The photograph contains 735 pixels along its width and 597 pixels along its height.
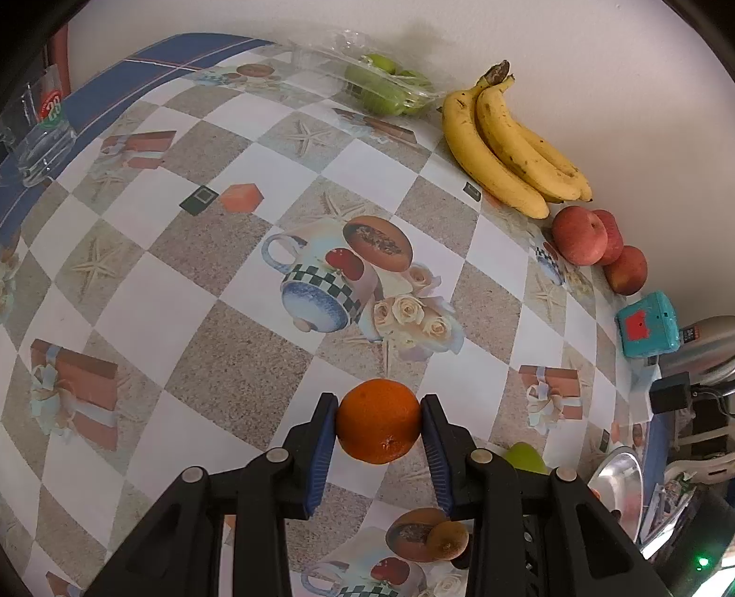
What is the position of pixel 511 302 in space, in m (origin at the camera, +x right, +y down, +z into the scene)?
(0.123, 0.001, 0.225)

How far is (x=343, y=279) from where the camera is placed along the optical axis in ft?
0.603

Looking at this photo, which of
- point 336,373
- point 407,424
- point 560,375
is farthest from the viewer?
point 560,375

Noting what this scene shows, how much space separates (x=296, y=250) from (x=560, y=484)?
0.597 feet

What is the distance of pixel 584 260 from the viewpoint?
0.873ft

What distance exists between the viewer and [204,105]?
20.4cm

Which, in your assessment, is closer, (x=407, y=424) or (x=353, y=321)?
(x=407, y=424)

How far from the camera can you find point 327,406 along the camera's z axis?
107 mm

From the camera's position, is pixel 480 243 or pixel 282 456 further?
pixel 480 243

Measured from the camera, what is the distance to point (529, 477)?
0.067 metres

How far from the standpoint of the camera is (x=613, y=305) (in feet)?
1.021

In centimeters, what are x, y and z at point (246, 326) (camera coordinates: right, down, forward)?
(-6.9, 1.5, 15.4)

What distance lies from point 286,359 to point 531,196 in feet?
0.933

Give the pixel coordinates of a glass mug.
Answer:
[37, 135]

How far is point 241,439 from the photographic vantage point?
0.129 metres

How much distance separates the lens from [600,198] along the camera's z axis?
31.9 centimetres

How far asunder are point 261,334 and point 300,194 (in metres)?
0.107

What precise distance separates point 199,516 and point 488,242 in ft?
0.881
